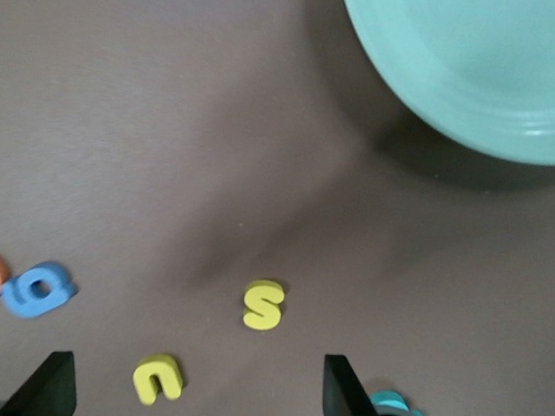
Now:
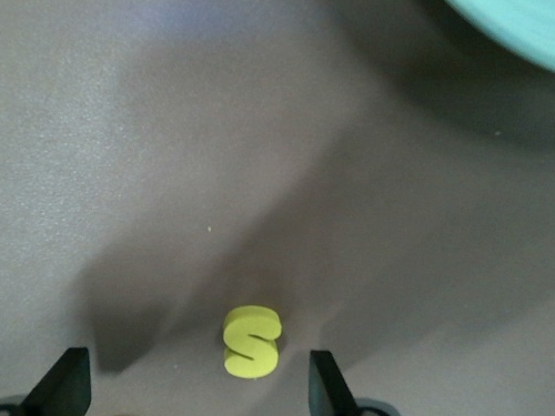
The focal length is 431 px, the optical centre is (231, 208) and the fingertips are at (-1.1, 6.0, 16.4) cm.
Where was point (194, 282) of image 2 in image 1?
[227, 260]
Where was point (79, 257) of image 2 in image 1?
[150, 237]
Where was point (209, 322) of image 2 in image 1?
[234, 288]
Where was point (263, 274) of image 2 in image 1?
[275, 259]
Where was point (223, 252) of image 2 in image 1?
[249, 241]
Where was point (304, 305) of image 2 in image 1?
[301, 282]
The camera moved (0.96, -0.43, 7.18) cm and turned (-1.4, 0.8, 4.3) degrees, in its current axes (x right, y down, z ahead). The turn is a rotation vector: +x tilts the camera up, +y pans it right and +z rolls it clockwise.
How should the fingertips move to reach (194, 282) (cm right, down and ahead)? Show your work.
Match in image 1: (227, 260)
Lens distortion: small
Corrected for the turn = (227, 260) rotated by (1.4, -0.8, -4.3) degrees = (225, 250)
Disparity in y = 250 - 282 = -32 px
Pixels from centre = 250 - 208 = 42 px
Depth = (focal length * move down - pixels from centre * move ahead) / disparity = (431 * (-0.43) - 42 * 7.18) / (-32) = (-185.33 - 301.56) / (-32) = -486.89 / (-32) = 15.2 cm
Right of the camera = (x - centre x) * depth / focal length = (194 - 231) * 15.2 / 431 = -1.3 cm
Down from the camera = (y - centre y) * depth / focal length = (282 - 208) * 15.2 / 431 = 2.6 cm
From the fingertips = (right, down, depth) - fingertips = (-1.3, 2.6, 15.2) - (-1.1, 6.0, 16.4) = (-0.2, -3.4, -1.2) cm
Would the fingertips close on that exact spot? no
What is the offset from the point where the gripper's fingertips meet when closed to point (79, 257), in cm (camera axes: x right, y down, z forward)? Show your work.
Match in image 1: (150, 237)
Lens distortion: small
Corrected for the turn = (150, 237) rotated by (1.4, -0.8, -4.3) degrees = (146, 233)
Disparity in x = 146 - 79 = 67 px
Pixels from centre = 146 - 231 = -85 px
Depth = (focal length * move right - pixels from centre * move ahead) / disparity = (431 * 0.96 - (-85) * 7.18) / 67 = (413.76 - (-610.3)) / 67 = 1024.06 / 67 = 15.3 cm
Right of the camera = (x - centre x) * depth / focal length = (79 - 231) * 15.3 / 431 = -5.4 cm
Down from the camera = (y - centre y) * depth / focal length = (257 - 208) * 15.3 / 431 = 1.7 cm
From the fingertips = (right, down, depth) - fingertips = (-5.4, 1.7, 15.3) - (-1.1, 6.0, 16.4) = (-4.3, -4.3, -1.1) cm
Would the fingertips close on that exact spot? no
